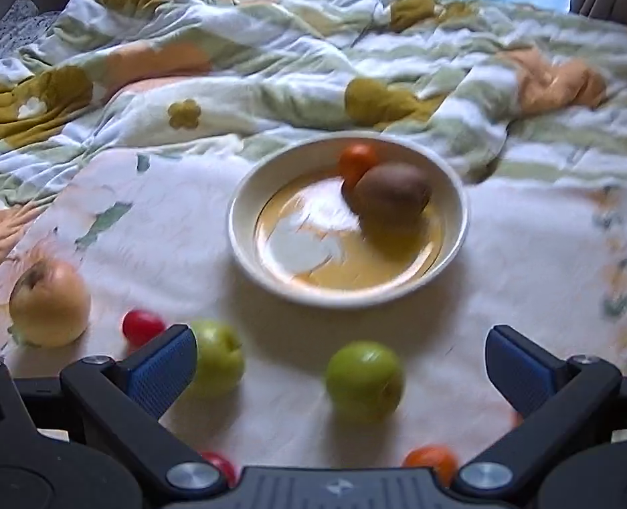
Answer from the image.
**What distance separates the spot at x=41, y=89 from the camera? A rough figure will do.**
Close to 98 centimeters.

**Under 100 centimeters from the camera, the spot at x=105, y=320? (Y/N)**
Y.

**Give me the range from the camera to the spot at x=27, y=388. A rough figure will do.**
It's about 8 centimeters away.

